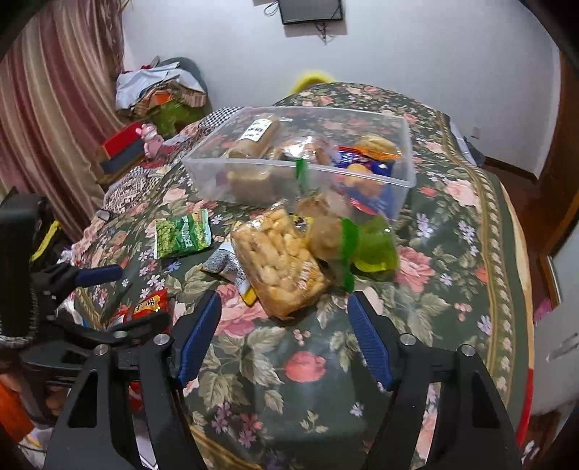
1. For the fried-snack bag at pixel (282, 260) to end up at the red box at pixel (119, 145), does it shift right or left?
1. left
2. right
1. left
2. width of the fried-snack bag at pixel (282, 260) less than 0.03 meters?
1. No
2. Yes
1. No
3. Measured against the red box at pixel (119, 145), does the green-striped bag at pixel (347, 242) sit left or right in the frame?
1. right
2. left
1. right
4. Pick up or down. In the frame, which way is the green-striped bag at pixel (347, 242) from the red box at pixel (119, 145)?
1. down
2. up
1. down
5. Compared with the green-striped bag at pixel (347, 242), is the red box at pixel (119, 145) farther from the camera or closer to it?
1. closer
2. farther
2. farther
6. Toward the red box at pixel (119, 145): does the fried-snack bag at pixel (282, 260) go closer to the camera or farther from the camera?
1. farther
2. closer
1. farther
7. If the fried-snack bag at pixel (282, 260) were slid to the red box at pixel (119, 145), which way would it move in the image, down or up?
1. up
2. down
1. up
